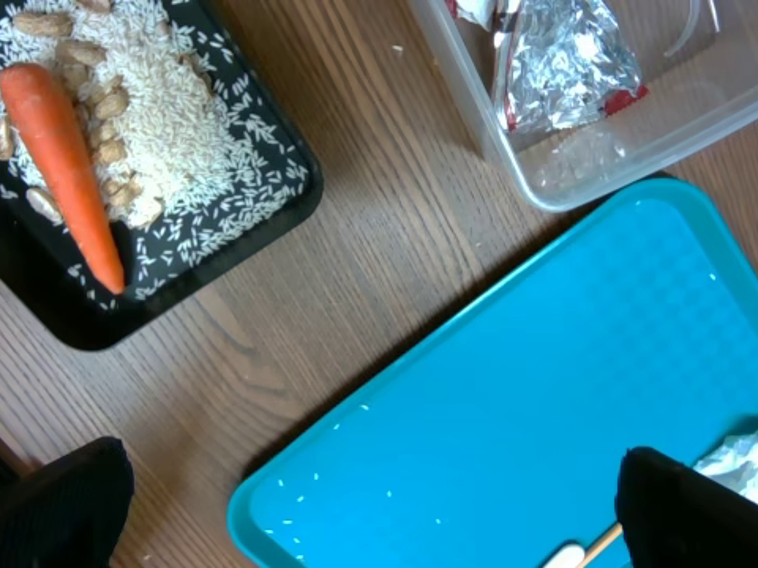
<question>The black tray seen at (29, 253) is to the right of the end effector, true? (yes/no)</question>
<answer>No.</answer>
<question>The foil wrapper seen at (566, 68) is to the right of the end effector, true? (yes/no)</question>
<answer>Yes.</answer>
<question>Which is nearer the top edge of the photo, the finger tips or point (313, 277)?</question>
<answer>Point (313, 277).</answer>
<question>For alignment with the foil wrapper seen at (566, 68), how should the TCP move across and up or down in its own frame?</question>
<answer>Right 10.5 cm, up 5.6 cm.</answer>
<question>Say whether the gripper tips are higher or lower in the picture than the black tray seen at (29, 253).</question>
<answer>Lower.</answer>
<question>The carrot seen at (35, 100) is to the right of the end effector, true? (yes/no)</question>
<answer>No.</answer>
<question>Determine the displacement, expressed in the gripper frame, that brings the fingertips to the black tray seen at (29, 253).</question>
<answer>Left 21.2 cm, down 4.7 cm, forward 21.7 cm.</answer>
